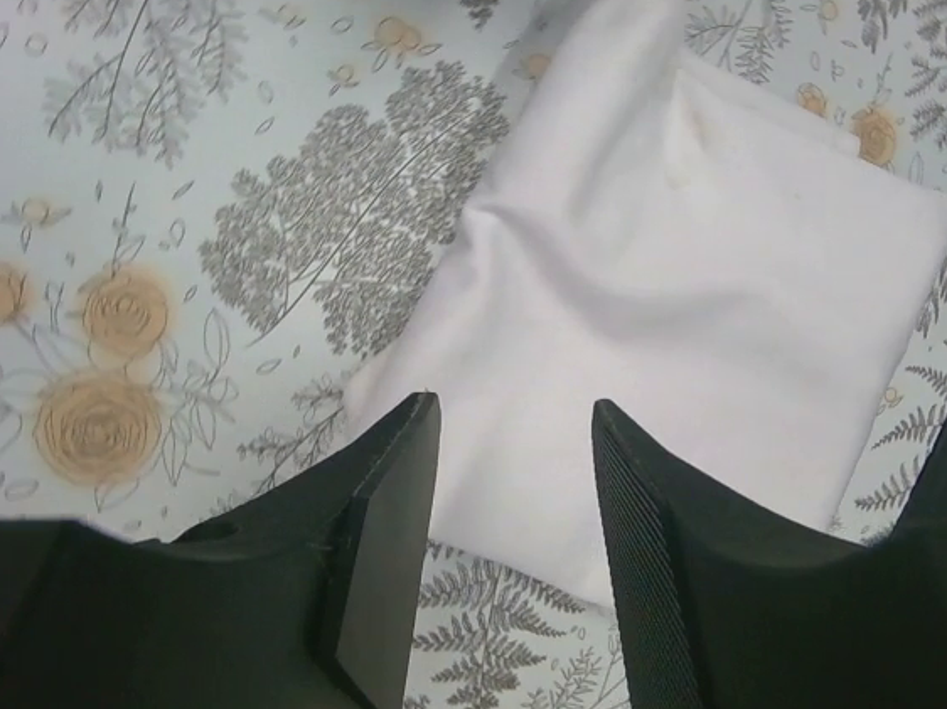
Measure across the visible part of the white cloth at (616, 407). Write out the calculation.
Real size ≈ 22.3 cm
Edge pixels: (516, 568), (802, 112)
Size in the image = √((802 - 516)² + (568 - 112)²) = 538 px
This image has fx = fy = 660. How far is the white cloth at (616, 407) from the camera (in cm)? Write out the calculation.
Depth = focal length × real size / size in the image = 660 × 22.3 / 538 = 27.4 cm
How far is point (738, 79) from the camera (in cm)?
28.5
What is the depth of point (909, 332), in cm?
27.0
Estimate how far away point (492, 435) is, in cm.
24.3
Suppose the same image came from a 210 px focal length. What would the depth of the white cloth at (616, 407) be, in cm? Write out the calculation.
Depth = focal length × real size / size in the image = 210 × 22.3 / 538 = 8.7 cm
